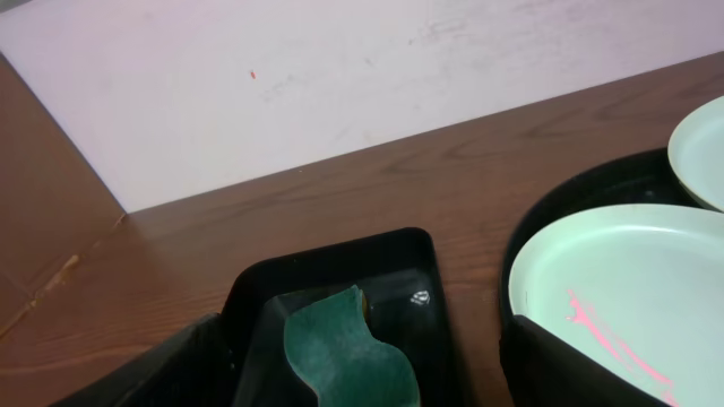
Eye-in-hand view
**Question:** Need depth of the green sponge from the camera. A rough figure will do.
**Answer:** About 0.24 metres.

**Question:** Need to align with the green sponge: what's my horizontal and vertical correction? A rough figure will do.
**Answer:** Shift 0.01 metres to the left and 0.13 metres down.

